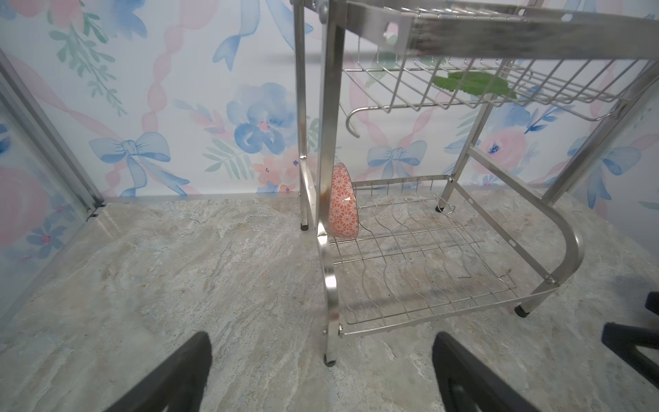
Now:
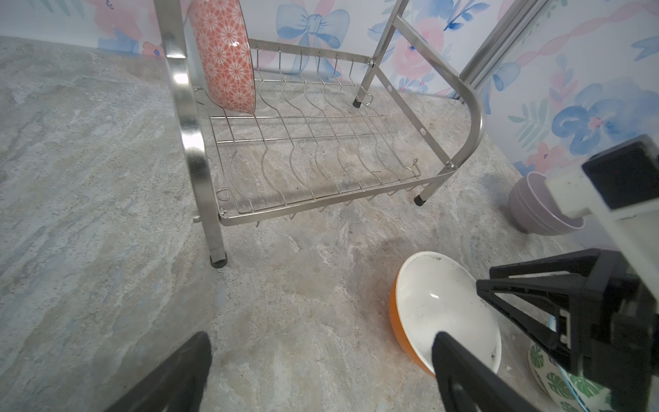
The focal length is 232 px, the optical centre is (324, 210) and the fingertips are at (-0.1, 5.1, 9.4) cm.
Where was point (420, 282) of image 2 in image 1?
out of view
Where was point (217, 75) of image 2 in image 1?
[334, 222]
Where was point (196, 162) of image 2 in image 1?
[333, 299]
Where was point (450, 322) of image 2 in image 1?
out of view
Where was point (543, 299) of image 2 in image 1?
out of view
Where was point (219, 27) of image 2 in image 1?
[338, 196]
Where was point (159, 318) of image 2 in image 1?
[290, 405]
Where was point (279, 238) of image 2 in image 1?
[376, 343]
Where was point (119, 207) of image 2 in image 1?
[267, 309]
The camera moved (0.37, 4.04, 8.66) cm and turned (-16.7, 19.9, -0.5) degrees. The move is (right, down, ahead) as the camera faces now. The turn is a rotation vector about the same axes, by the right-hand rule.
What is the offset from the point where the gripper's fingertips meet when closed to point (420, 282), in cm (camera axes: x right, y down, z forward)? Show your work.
Same point in image 1: out of view, so can't triangulate
Depth ≈ 27.9 cm
Right of the camera ≈ 11.6 cm
Down from the camera ≈ 8.0 cm
Offset = (right, down, depth) - fingertips = (11.6, 8.0, 27.9) - (-0.1, 5.1, 9.4) = (11.7, 2.9, 18.5) cm
Between the fingers? no
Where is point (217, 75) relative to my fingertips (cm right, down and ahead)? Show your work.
Same point in image 1: (334, 222)
Lens distortion: small, but non-square pixels can throw off triangulation
Depth ≈ 22.0 cm
Right of the camera ≈ -10.2 cm
Down from the camera ≈ -12.1 cm
Offset = (right, down, depth) - fingertips = (-10.2, -12.1, 22.0) - (-0.1, 5.1, 9.4) = (-10.1, -17.2, 12.6) cm
Between the fingers? no
